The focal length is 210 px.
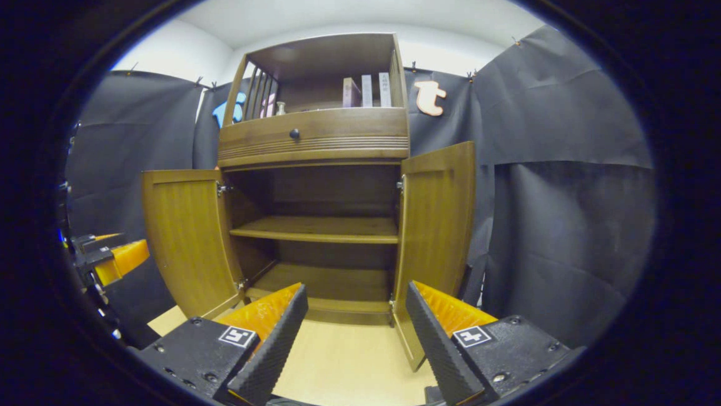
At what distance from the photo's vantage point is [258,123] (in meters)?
0.454

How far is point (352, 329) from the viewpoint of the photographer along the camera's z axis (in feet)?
1.723

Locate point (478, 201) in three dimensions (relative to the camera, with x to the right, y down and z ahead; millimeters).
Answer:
(632, -16, 932)

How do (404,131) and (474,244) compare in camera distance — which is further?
(474,244)

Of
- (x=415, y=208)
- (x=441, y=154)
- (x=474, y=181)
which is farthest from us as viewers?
(x=415, y=208)

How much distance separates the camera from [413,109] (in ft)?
3.155

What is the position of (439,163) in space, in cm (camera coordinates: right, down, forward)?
(11.1, -6.3, 26.0)

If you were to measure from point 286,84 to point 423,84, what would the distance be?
773mm

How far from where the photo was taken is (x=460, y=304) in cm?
9.7

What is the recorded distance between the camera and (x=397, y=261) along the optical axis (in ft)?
1.635

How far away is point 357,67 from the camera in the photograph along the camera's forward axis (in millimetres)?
693

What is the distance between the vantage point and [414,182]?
0.382 m

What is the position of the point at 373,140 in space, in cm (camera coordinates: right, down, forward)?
(3.2, -16.9, 45.2)

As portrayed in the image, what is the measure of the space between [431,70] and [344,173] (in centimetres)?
99.9

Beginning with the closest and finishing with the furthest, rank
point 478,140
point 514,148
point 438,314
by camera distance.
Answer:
point 438,314
point 514,148
point 478,140

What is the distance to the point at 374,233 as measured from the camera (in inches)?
21.42

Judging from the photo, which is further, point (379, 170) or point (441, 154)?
point (379, 170)

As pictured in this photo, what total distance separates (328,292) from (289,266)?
28.3 cm

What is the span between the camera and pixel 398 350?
41.9 cm

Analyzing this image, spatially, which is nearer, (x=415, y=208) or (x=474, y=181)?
(x=474, y=181)

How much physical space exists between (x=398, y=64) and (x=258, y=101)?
603 millimetres

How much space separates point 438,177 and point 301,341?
2.058ft

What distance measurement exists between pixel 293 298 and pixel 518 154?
100.3 cm
